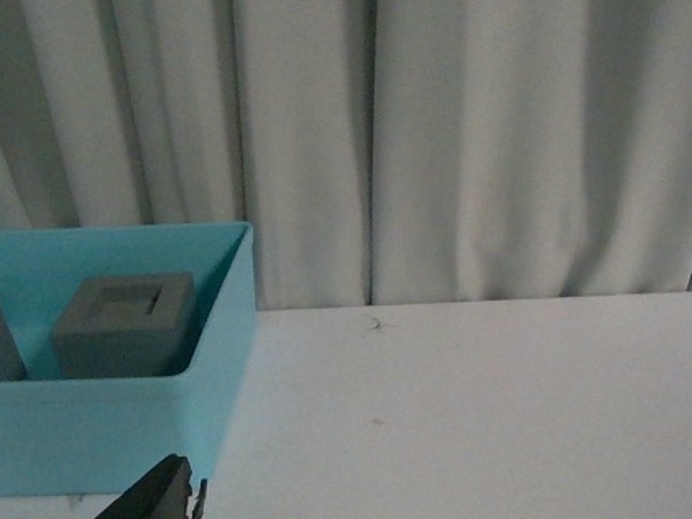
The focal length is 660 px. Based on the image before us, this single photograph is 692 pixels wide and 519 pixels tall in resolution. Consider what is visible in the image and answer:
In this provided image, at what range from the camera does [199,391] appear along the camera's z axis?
0.418 m

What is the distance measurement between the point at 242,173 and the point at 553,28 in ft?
0.946

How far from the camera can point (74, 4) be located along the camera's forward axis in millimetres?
520

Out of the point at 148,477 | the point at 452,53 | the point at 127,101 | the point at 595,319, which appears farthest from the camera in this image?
the point at 595,319

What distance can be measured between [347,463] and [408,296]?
0.231m

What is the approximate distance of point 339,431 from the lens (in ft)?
1.632

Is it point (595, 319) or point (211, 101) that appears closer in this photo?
point (211, 101)

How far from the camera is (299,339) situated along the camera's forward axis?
61.1cm

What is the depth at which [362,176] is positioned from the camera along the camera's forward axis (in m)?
0.600

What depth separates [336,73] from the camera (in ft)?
1.821

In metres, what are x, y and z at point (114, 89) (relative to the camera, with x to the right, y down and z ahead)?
(-0.191, -0.140, 0.561)

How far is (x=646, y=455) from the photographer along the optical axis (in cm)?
45.6

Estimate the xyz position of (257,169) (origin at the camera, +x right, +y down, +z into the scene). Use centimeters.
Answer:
(-7.6, -7.7, 57.9)

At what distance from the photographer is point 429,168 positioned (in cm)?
58.0

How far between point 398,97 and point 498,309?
0.233 m

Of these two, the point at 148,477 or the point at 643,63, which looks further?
the point at 643,63

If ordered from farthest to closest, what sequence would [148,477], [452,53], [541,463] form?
[452,53] > [541,463] > [148,477]

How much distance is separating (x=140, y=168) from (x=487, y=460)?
392 millimetres

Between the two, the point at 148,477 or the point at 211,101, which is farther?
the point at 211,101

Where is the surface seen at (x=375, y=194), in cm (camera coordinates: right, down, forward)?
(2.7, -5.8, 60.2)

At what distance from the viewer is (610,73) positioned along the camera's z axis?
55.7 cm

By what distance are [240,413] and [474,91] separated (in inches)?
12.73

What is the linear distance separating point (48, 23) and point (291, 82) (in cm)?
18.7
